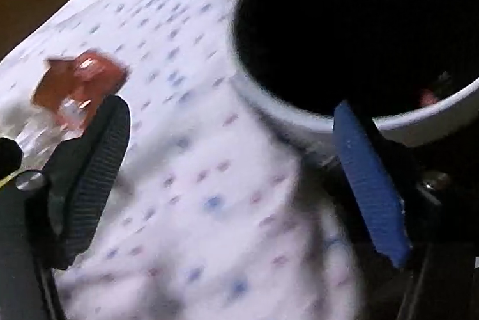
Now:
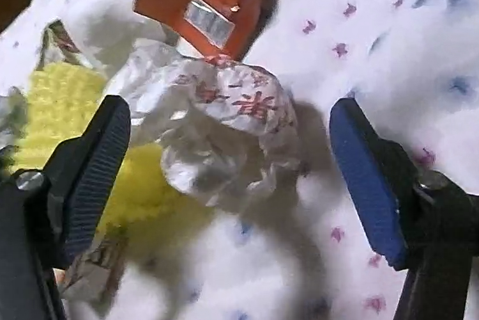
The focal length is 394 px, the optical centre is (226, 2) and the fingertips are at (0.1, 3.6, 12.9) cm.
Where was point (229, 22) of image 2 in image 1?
[83, 112]
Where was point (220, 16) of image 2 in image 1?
[79, 107]
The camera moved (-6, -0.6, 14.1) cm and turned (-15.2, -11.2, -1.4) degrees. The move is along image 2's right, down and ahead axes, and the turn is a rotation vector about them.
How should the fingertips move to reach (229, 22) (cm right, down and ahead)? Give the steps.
Match in image 1: (83, 112)
Lens distortion: too large to triangulate
Estimated depth ≈ 19.8 cm
Right of the camera = (x - centre x) × depth / focal length = (229 - 226) × 19.8 / 394 = 0.2 cm
Down from the camera = (y - centre y) × depth / focal length = (22 - 2) × 19.8 / 394 = 1.0 cm
Offset = (right, down, depth) - fingertips = (0.2, 1.0, 19.8) - (0.1, 3.6, 12.9) = (0.1, -2.6, 6.9) cm
Between the fingers? no
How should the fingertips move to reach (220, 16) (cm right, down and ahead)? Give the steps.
Match in image 1: (79, 107)
Lens distortion: too large to triangulate
Estimated depth ≈ 20.0 cm
Right of the camera = (x - centre x) × depth / focal length = (220 - 226) × 20.0 / 394 = -0.3 cm
Down from the camera = (y - centre y) × depth / focal length = (16 - 2) × 20.0 / 394 = 0.7 cm
Offset = (right, down, depth) - fingertips = (-0.3, 0.7, 20.0) - (0.1, 3.6, 12.9) = (-0.4, -2.9, 7.1) cm
Between the fingers? no
